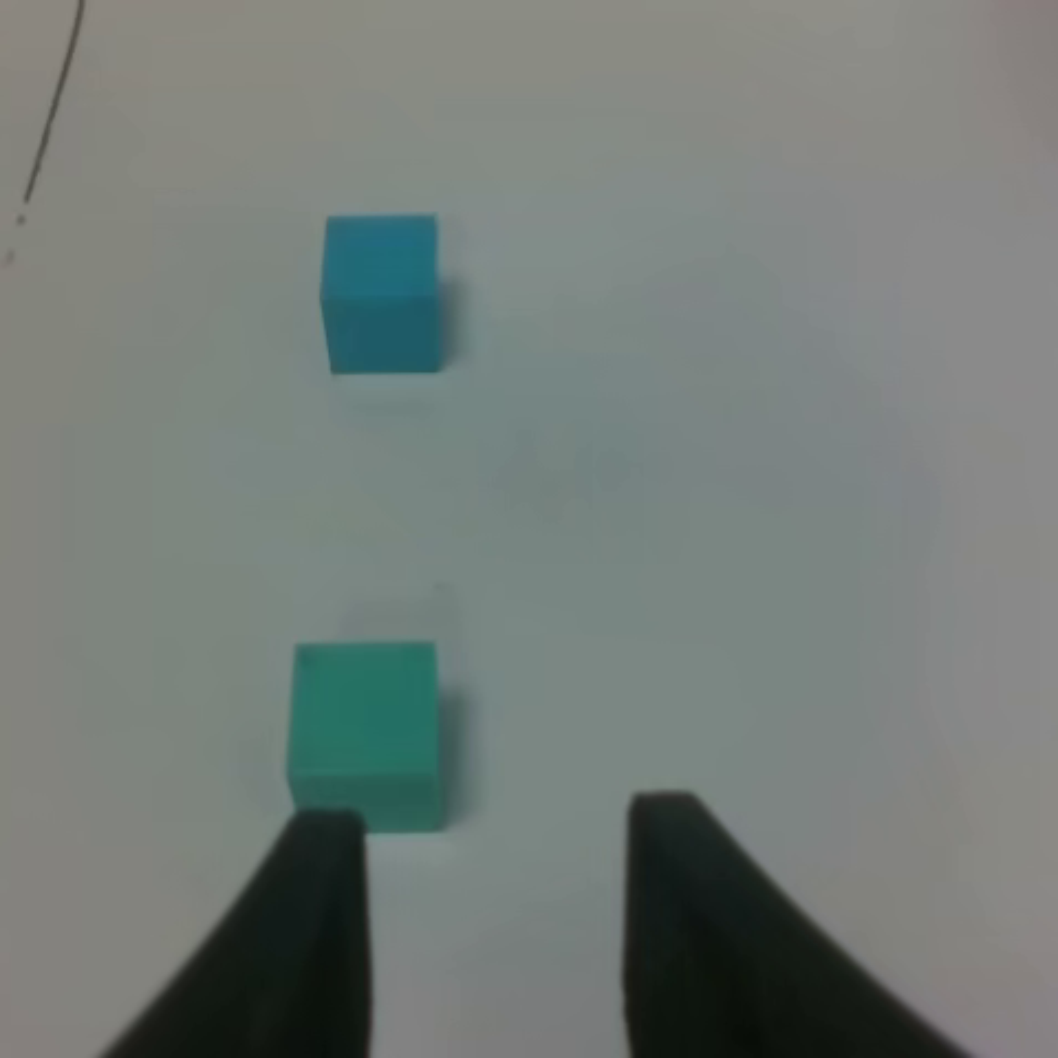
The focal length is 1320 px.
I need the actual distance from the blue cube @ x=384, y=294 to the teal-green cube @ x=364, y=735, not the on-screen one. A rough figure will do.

17 centimeters

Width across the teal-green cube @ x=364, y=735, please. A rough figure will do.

4 centimeters

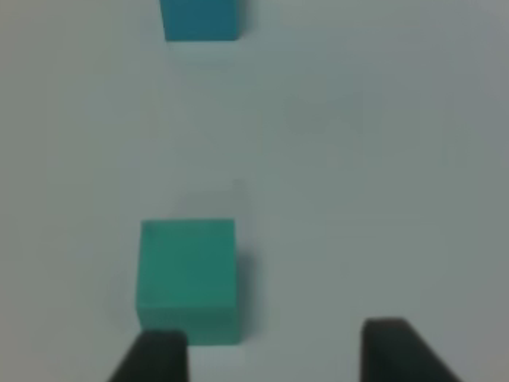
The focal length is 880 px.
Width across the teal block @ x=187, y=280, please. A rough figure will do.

4 centimeters

